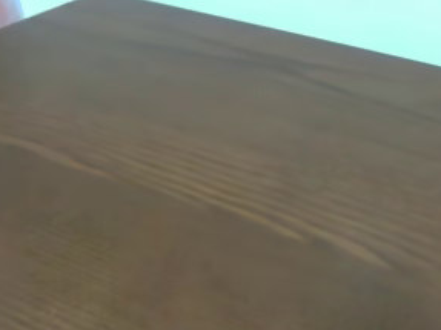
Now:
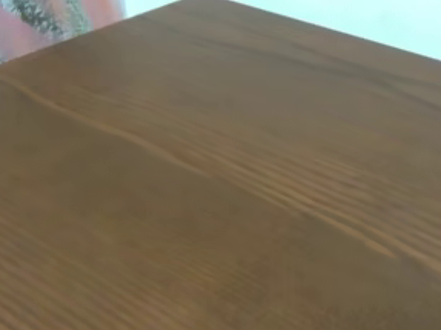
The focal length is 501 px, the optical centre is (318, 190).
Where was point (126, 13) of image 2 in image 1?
[22, 15]
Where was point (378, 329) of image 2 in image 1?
[288, 311]
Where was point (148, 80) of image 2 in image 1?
[43, 84]
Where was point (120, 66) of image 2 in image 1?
[12, 71]
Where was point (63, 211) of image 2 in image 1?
out of view
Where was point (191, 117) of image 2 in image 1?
[91, 118]
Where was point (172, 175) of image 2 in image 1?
[72, 180]
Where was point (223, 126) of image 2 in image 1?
[126, 125]
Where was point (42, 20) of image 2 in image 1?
out of view
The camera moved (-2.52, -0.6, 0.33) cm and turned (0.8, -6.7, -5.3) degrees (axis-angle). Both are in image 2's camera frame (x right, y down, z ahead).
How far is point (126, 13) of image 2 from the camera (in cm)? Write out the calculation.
Same point in image 1: (22, 15)
Lens distortion: small
Corrected for the turn = (22, 15) rotated by (-0.8, 6.7, 5.3) degrees = (113, 10)
Parallax in x = 113 - 126 = -13 px
Pixels from centre = 113 - 318 = -205 px
Depth = (focal length * move right - pixels from centre * move ahead) / parallax = (501 * (-2.52) - (-205) * 0.33) / (-13) = (-1262.52 - (-67.65)) / (-13) = -1194.87 / (-13) = 91.9 cm
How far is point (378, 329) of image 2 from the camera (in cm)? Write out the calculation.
Same point in image 1: (288, 311)
Lens distortion: small
Corrected for the turn = (288, 311) rotated by (-0.8, 6.7, 5.3) degrees = (335, 318)
Parallax in x = 335 - 378 = -43 px
Pixels from centre = 335 - 318 = 17 px
Depth = (focal length * move right - pixels from centre * move ahead) / parallax = (501 * (-2.52) - 17 * 0.33) / (-43) = (-1262.52 - 5.61) / (-43) = -1268.13 / (-43) = 29.5 cm
